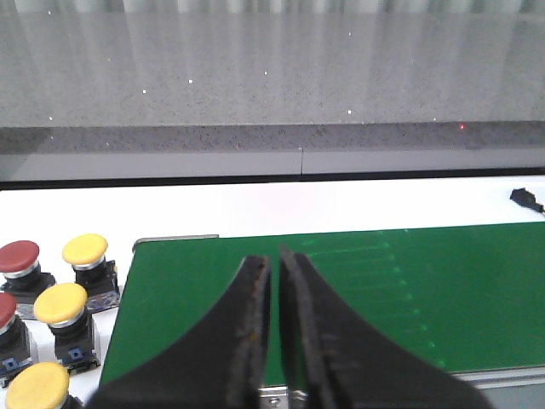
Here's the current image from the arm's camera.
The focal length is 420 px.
**Looking at this photo, would you say the point at (423, 285) is nearer to the camera than the point at (532, 93)? (Y/N)**
Y

**Give me the depth of the point at (29, 337). Measure in mm.**
362 millimetres

**Work out how far the point at (111, 182) is from the point at (515, 84). Measure in mm.**
619 millimetres

**Estimate the real-world distance between the point at (423, 285) and the point at (29, 337). Measure in mm.**
340 millimetres

**For the log: distance between the point at (329, 138) and the point at (352, 250) (mm)?**
212 millimetres

**Tell me if the point at (515, 84) is nearer to the camera than 1600 millimetres. (Y/N)**
Y

**Tell me if the point at (329, 138) is beyond 420 millimetres from the camera. (Y/N)**
Y

**From where the camera sits, does the point at (111, 182) lie nearer than the point at (352, 250)? (Y/N)**
N

